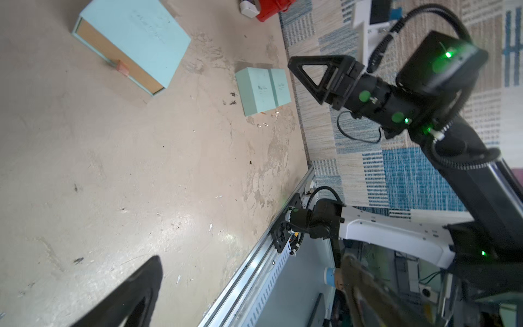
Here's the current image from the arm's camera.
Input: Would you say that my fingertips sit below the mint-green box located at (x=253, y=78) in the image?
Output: Yes.
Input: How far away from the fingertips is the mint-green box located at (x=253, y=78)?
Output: Around 351 mm, I'd say.
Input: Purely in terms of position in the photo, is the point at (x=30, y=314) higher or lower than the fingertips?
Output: The point at (x=30, y=314) is lower in the photo.
